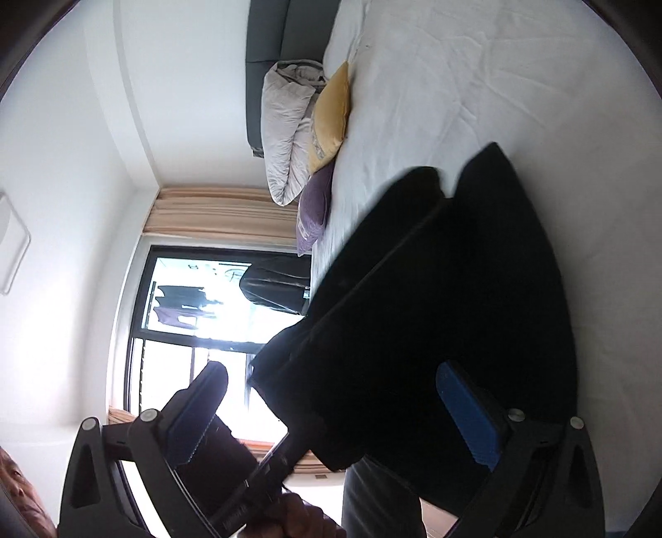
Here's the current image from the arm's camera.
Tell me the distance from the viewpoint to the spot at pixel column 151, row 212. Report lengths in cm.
241.4 cm.
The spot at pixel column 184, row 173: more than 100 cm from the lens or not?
Yes.
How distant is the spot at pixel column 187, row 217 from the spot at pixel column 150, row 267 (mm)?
792 mm.
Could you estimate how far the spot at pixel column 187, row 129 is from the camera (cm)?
186.8 cm.
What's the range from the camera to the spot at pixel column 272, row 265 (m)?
2.342 m.
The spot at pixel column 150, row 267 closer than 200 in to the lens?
Yes.
